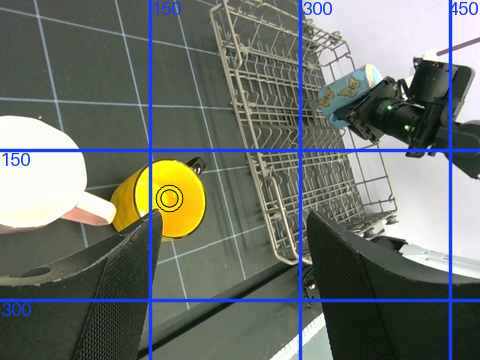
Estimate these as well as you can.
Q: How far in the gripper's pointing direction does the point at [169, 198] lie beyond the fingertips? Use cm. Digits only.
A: 14.8
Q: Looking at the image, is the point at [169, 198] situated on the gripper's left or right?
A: left
